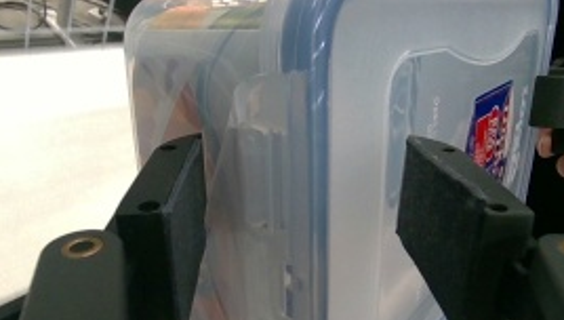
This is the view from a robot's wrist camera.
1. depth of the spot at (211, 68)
About 12 cm.
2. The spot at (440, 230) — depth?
About 9 cm.
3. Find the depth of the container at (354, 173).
About 12 cm.
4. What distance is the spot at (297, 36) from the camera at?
About 9 cm.
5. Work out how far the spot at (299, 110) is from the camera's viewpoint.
About 10 cm.
